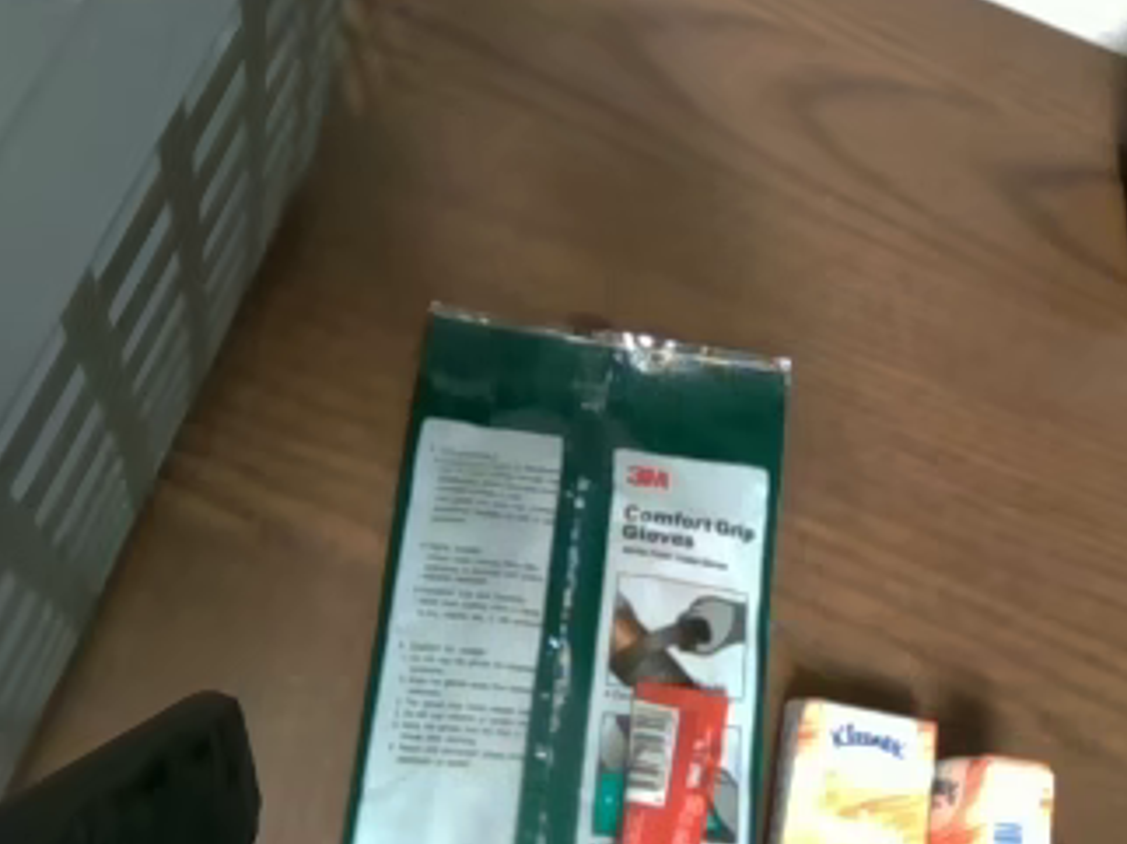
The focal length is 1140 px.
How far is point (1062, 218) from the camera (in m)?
0.54
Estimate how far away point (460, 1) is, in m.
0.49
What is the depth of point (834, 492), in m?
0.46
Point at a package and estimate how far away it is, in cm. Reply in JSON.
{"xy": [593, 453], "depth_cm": 42.2}
